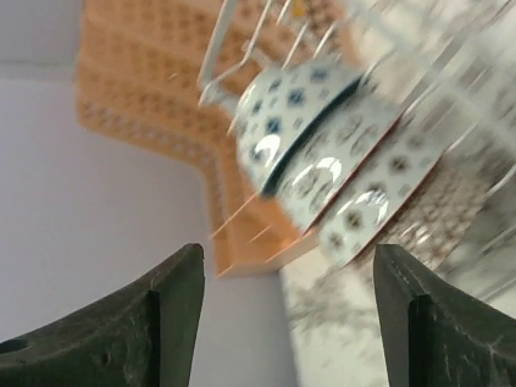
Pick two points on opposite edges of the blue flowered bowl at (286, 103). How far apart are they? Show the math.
Actual size: about 9.0 cm
Edges: (240, 165), (324, 59)
Size in the image = sqrt((324 - 240)^2 + (165 - 59)^2) = 135 px
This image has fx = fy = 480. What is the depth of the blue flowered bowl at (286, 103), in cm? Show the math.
Depth = focal length * actual size / size in the image = 480 * 9.0 / 135 = 32.0 cm
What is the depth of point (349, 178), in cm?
29.2
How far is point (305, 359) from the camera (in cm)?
65.6
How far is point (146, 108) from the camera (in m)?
0.66
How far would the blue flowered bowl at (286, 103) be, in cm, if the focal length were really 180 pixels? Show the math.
Depth = focal length * actual size / size in the image = 180 * 9.0 / 135 = 12.0 cm
